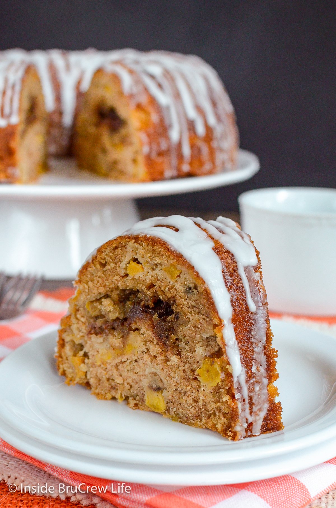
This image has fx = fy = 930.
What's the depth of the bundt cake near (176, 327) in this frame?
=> 360 mm
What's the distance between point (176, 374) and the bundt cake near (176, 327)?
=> 19 mm
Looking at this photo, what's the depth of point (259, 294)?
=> 359 mm
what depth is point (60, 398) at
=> 365 mm
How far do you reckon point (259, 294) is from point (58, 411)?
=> 88 mm
